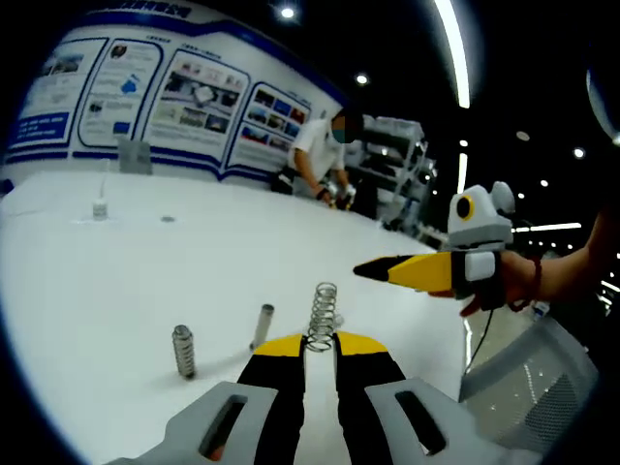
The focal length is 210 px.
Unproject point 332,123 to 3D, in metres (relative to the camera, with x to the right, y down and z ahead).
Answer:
(0.144, -0.892, 1.433)

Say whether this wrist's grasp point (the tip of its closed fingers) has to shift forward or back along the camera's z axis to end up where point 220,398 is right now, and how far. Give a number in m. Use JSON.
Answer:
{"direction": "back", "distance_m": 0.069}

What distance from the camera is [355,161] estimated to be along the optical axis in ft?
8.420

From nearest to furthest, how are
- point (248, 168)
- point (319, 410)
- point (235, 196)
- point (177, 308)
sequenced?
point (319, 410)
point (177, 308)
point (235, 196)
point (248, 168)

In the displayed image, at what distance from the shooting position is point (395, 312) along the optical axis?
0.347 meters

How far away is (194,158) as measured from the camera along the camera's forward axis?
1754 mm

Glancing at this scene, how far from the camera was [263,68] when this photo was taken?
5.635ft

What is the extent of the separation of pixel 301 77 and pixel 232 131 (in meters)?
1.218

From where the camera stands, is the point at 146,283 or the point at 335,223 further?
the point at 335,223

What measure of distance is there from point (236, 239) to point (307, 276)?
0.174 meters

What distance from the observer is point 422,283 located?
0.442 feet

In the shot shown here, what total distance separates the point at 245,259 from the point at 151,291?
18.8cm

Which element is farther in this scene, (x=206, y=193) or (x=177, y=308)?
(x=206, y=193)

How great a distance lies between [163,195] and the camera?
517 mm

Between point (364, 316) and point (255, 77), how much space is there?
98.42 inches

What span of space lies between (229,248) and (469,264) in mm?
373

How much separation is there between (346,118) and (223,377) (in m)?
1.630

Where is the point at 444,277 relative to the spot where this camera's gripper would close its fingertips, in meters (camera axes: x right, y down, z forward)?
(0.096, -0.028, 0.017)

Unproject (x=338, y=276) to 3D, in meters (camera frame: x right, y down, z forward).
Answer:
(0.050, 0.081, 0.421)

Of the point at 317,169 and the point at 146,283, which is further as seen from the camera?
the point at 317,169

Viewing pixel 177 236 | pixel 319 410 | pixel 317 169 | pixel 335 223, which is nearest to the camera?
pixel 319 410

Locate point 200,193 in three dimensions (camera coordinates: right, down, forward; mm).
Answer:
(-433, -168, 683)

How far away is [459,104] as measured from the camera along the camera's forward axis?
1621mm

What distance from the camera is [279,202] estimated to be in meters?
1.022

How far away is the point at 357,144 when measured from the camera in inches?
108.98

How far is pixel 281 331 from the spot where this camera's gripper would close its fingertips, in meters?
0.123

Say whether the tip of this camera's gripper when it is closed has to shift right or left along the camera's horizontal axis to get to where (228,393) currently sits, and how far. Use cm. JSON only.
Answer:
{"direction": "left", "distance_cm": 3.2}
